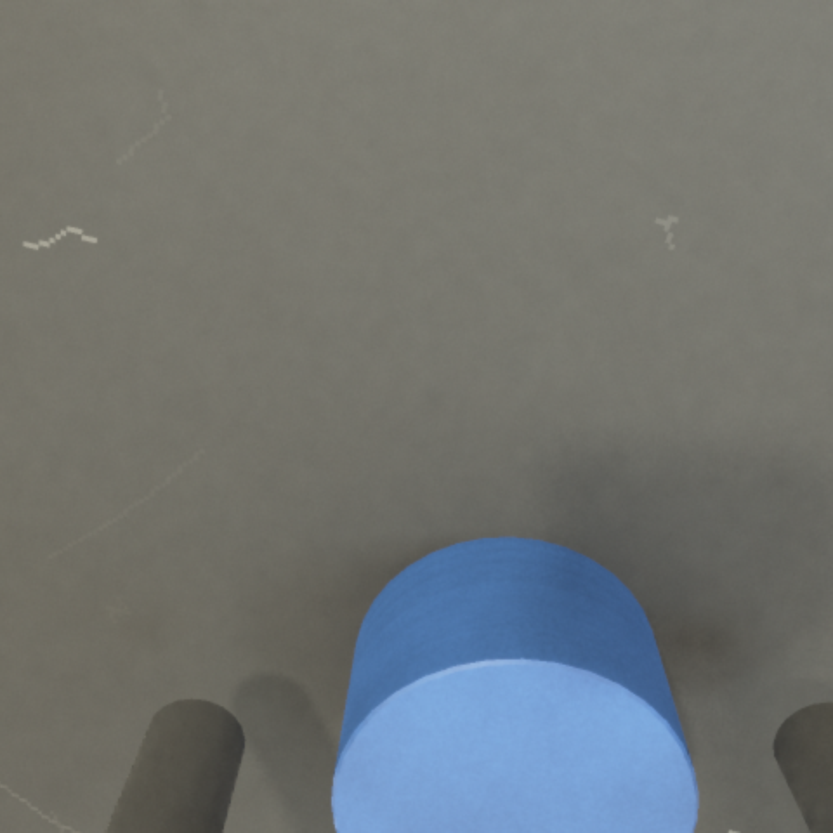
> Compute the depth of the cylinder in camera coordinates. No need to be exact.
It's roughly 12 centimeters from the lens.
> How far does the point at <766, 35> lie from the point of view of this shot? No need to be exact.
I'd say 12 centimeters.
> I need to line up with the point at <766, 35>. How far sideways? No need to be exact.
3 centimeters to the right, approximately.
